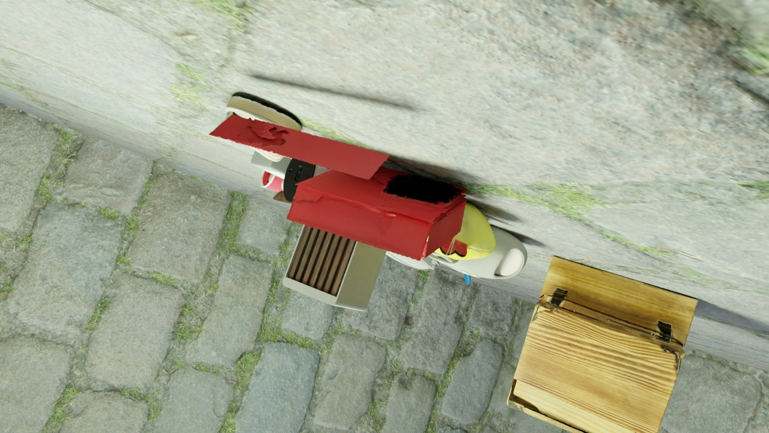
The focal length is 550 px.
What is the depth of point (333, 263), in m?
0.932
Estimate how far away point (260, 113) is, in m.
0.781
